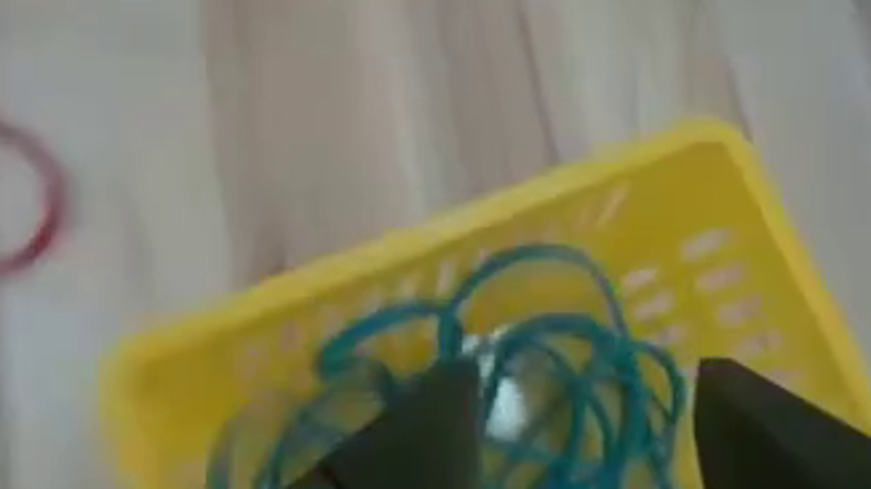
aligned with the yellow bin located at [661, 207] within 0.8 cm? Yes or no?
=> no
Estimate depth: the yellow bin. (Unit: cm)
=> ~16.4 cm
